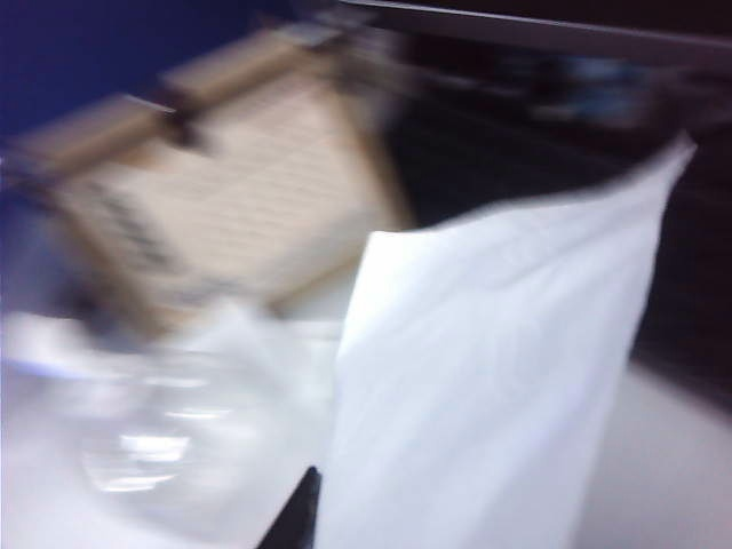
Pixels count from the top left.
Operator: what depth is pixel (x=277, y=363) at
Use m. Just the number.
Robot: 0.331
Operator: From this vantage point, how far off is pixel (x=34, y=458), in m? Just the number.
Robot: 0.351
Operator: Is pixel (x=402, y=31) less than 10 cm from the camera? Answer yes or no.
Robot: No.
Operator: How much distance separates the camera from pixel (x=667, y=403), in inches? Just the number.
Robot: 11.0
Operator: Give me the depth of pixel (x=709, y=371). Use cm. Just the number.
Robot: 25.1
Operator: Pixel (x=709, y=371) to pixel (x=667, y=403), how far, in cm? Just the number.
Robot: 3.7
